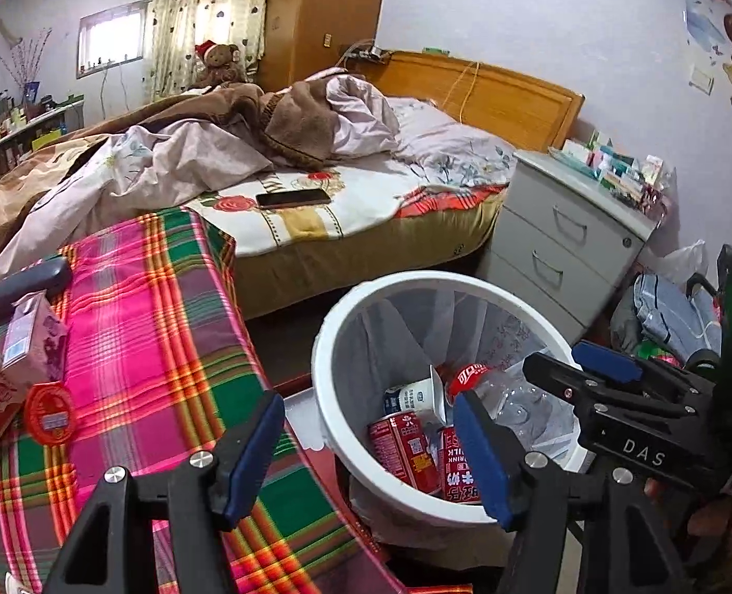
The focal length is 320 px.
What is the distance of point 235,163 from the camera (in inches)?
27.03

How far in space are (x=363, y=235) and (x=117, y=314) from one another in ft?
1.622

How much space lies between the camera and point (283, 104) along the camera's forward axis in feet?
2.501

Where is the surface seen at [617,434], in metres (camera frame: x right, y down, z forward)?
(0.102, 0.053, 0.090)

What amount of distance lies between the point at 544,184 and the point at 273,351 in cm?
73.5

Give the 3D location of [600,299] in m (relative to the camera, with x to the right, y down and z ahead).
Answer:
(0.556, -0.002, 0.614)

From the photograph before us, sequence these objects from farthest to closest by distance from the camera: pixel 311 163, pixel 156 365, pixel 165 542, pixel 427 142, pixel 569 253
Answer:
pixel 427 142, pixel 311 163, pixel 569 253, pixel 156 365, pixel 165 542

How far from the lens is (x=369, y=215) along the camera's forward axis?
25.98 inches

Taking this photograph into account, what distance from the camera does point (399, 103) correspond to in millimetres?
1197

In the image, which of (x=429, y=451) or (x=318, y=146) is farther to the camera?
(x=318, y=146)

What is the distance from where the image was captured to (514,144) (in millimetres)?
988

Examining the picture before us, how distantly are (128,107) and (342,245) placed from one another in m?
2.357

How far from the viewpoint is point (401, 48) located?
1411 millimetres

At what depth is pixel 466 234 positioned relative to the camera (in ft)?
2.642

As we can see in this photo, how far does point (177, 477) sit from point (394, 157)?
41.94 inches

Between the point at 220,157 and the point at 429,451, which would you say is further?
the point at 220,157

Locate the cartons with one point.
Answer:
(34, 340)

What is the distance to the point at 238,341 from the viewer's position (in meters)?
0.232
